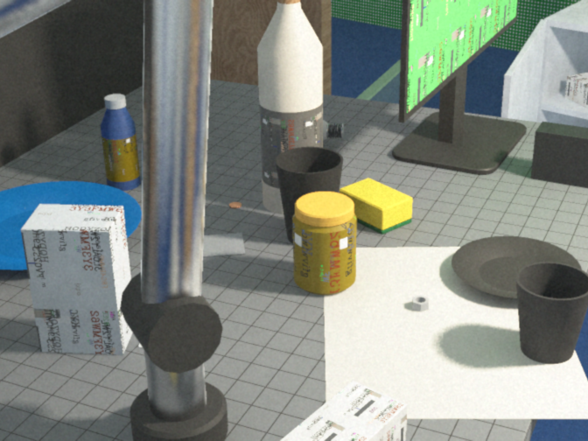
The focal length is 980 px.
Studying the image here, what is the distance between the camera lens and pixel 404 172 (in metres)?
1.524

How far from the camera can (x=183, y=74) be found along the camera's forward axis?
791 millimetres

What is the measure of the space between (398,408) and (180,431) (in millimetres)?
205

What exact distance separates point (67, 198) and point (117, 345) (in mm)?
415

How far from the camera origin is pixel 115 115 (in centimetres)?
143.9

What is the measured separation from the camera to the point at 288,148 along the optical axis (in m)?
1.354

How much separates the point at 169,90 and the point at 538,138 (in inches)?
31.92

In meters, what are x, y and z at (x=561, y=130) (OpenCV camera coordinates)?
(0.394, -0.132, 1.456)

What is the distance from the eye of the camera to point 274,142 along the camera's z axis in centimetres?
135.7

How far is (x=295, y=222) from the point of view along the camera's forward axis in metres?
1.180

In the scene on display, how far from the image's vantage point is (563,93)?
8.468ft

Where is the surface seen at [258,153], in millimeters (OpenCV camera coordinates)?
(-58, -109, 1603)

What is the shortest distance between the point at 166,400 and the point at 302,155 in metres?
0.498

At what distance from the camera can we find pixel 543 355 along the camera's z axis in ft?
3.482

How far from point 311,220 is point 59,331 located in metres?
0.313

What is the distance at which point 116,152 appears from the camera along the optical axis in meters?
1.455

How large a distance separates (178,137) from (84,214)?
0.288 m

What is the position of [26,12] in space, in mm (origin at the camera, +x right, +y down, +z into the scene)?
(-199, -154, 729)
